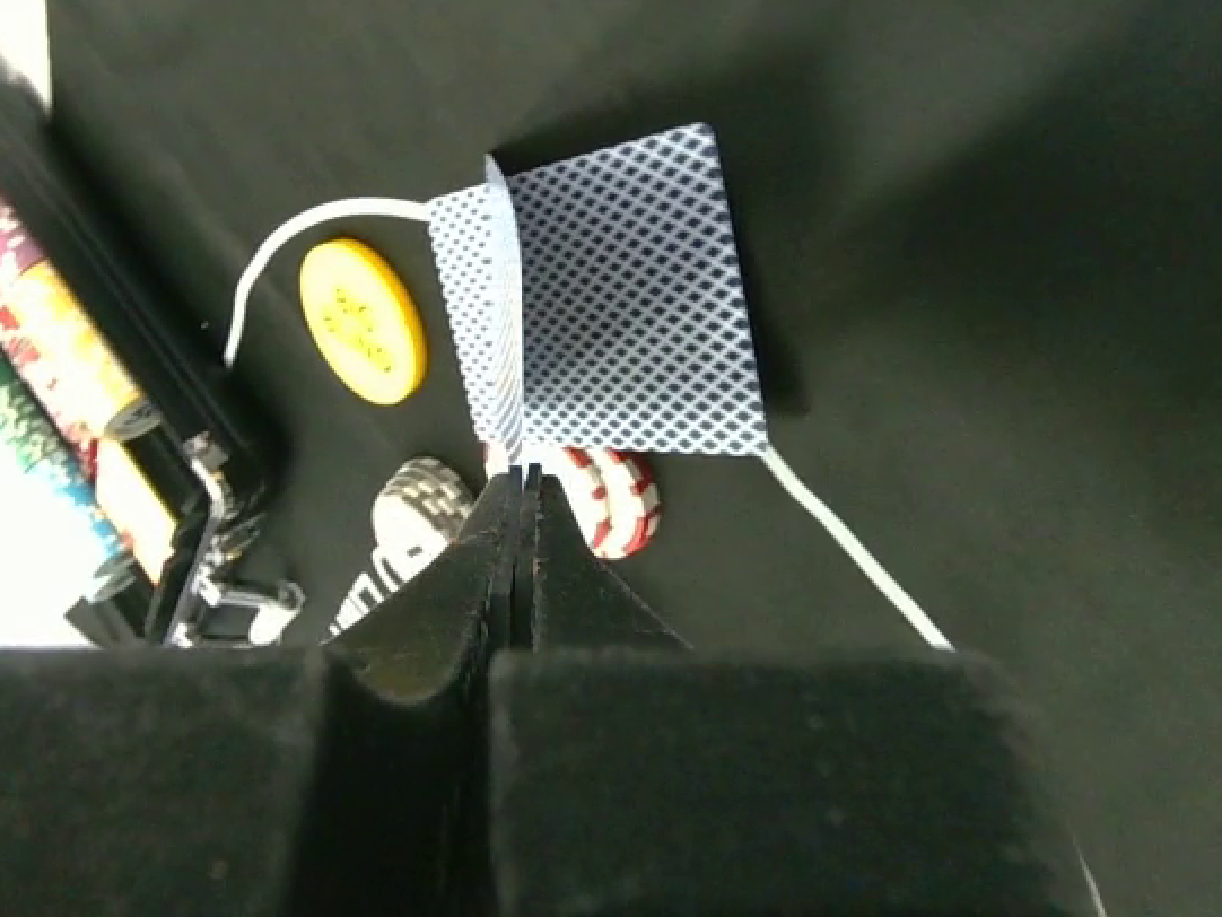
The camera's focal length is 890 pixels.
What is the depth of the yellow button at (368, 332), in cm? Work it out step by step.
Physical span ≈ 4.9 cm
Opposite edges: (325, 244), (401, 398)
Span in pixels = √((401 - 325)² + (398 - 244)²) = 172 px
Distance from the camera = focal length · physical span / span in pixels = 890 · 4.9 / 172 = 25.4 cm
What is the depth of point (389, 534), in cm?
27.2
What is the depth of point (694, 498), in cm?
20.0
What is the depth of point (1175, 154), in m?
0.11
